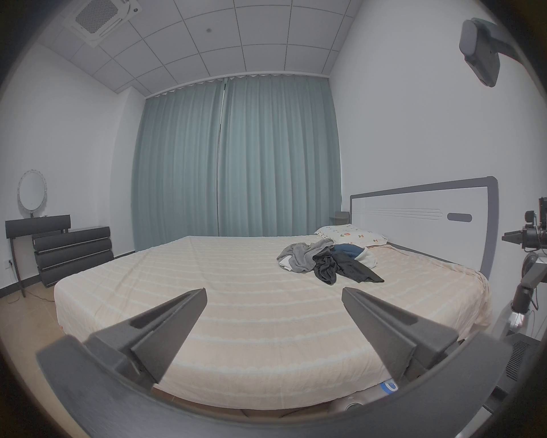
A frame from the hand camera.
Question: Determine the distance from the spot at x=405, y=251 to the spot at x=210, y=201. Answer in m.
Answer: 2.15 metres

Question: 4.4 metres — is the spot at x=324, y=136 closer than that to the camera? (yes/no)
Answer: Yes

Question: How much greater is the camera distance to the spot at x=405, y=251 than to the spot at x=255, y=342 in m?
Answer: 0.50 metres

